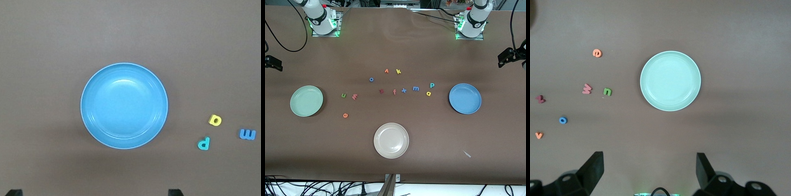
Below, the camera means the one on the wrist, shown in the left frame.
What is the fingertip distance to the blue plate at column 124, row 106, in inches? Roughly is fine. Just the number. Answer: 16
